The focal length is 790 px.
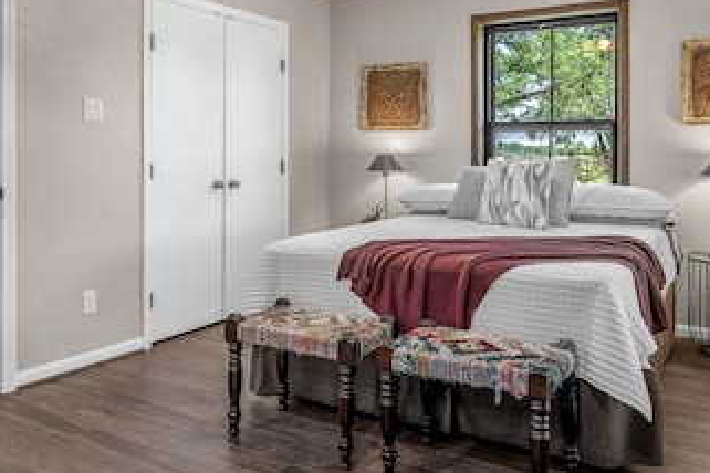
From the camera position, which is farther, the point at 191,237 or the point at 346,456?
the point at 191,237

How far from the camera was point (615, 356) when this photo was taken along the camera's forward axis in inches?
102

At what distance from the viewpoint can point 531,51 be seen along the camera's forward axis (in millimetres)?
5562

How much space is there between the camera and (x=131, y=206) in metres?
4.40

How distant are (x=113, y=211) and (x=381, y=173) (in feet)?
7.77

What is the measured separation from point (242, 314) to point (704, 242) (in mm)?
3152

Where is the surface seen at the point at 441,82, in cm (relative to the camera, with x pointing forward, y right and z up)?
(582, 61, 110)

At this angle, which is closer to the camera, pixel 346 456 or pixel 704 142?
pixel 346 456

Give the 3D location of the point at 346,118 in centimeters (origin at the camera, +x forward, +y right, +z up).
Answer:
(627, -8, 92)

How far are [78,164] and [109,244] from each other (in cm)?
48

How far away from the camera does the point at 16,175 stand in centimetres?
367

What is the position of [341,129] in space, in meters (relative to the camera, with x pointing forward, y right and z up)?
(6.30, -0.11, 0.84)

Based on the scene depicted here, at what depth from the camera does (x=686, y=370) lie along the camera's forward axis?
165 inches

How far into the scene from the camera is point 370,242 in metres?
3.48

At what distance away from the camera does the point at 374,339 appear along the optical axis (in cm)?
280

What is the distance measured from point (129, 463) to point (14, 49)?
205cm

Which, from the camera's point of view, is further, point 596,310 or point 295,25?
point 295,25

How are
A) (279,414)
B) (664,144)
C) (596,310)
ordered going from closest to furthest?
1. (596,310)
2. (279,414)
3. (664,144)

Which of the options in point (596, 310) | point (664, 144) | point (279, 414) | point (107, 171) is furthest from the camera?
point (664, 144)

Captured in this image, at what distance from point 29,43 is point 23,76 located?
17 centimetres

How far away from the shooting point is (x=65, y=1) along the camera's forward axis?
13.0 feet

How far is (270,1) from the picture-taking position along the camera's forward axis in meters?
5.58

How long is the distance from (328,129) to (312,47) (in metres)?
0.64
